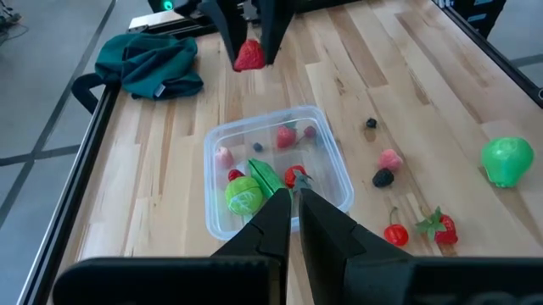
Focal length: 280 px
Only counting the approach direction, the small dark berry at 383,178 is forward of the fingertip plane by 9.4 inches.
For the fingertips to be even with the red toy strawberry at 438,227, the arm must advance 6.8 inches.
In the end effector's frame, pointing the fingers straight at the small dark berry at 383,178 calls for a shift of 5.4 inches to the right and 3.9 inches down.
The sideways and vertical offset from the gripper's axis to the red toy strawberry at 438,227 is 7.1 inches to the right and 5.2 inches down.
